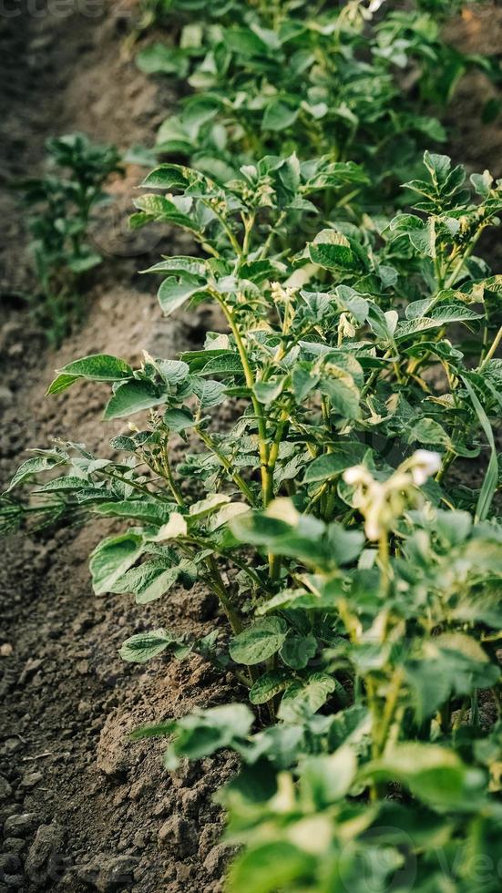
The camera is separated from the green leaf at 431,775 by 65.5 cm.
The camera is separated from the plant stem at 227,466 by 89.9 cm.
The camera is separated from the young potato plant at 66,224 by 133.3 cm.
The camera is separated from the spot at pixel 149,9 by 158.7 cm.
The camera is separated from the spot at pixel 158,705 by 95.3 cm.
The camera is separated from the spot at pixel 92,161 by 130.7 cm.
